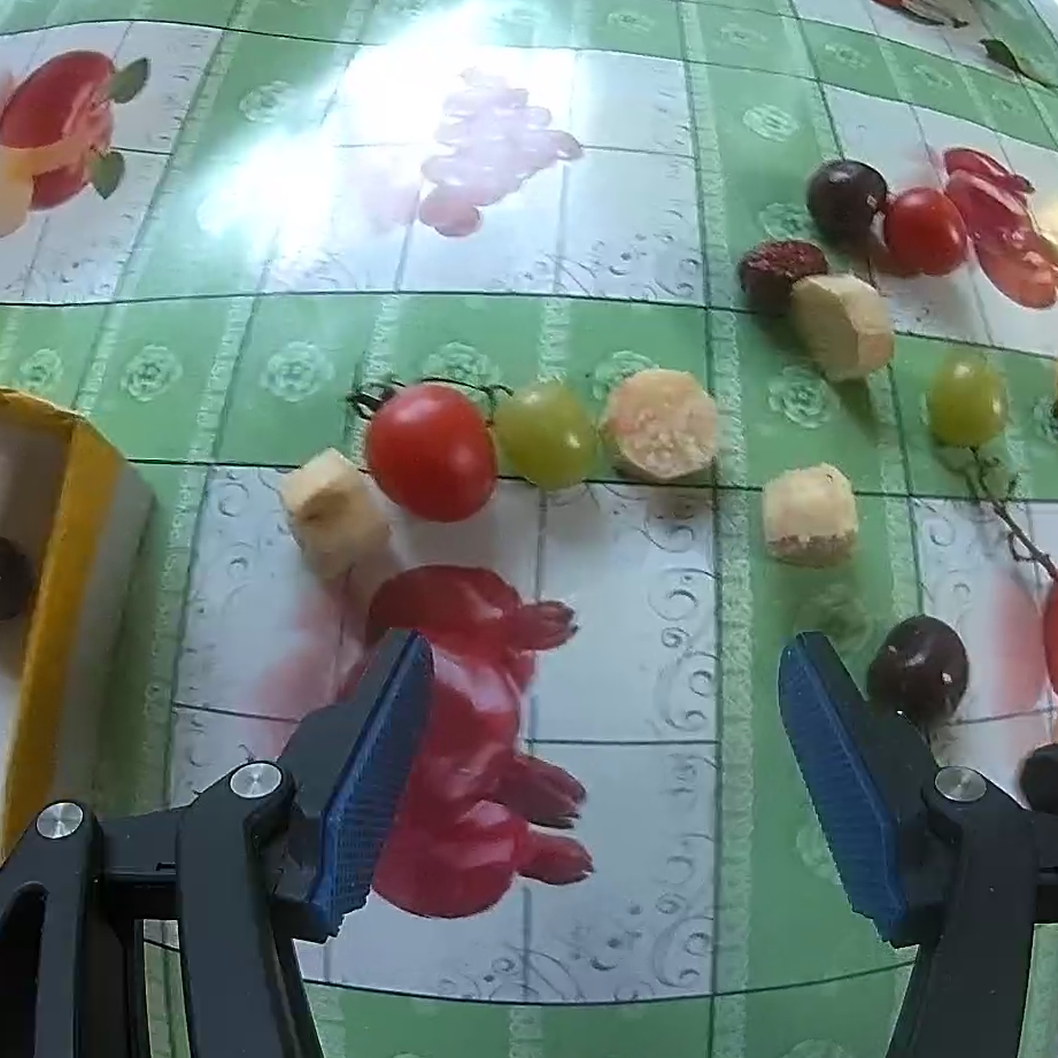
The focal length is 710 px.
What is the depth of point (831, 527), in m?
0.167
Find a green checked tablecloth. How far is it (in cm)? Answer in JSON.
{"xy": [249, 646], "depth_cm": 16.2}
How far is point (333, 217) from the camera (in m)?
0.214
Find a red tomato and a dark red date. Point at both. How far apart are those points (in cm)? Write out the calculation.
Red tomato: at (430, 448), depth ≈ 16.2 cm
Dark red date: at (777, 267), depth ≈ 20.1 cm
Offset across the image ≈ 10.8 cm
Depth offset = 20.1 - 16.2 = 3.9 cm
Straight-line distance = sqrt(offset across the image^2 + depth offset^2) = sqrt(10.8^2 + 3.9^2) = 11.5 cm
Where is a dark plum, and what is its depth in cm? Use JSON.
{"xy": [917, 671], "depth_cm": 15.6}
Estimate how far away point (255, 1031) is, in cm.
4.1
